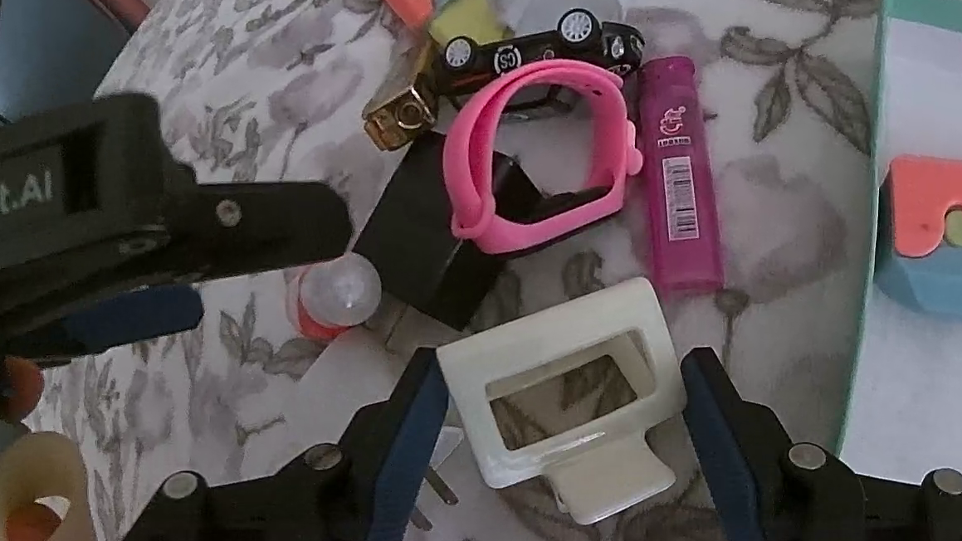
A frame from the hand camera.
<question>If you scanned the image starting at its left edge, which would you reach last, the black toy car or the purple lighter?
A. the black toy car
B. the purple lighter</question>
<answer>B. the purple lighter</answer>
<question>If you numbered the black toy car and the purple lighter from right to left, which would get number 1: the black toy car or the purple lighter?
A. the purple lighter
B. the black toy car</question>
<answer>A. the purple lighter</answer>
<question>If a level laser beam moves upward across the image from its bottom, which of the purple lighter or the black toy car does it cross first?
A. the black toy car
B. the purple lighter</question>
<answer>B. the purple lighter</answer>
